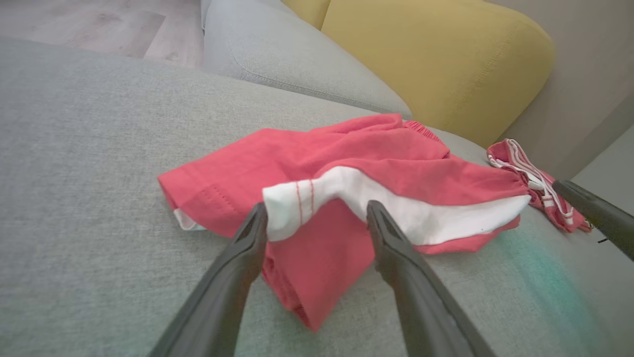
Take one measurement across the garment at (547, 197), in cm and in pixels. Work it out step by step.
Physical size ≈ 18.6 cm
Edges: (494, 143), (578, 228)
Apparent size = sqrt((578 - 494)^2 + (228 - 143)^2) = 120 px
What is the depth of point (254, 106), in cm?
26.3
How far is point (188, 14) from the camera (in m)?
1.97
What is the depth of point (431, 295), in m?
0.06
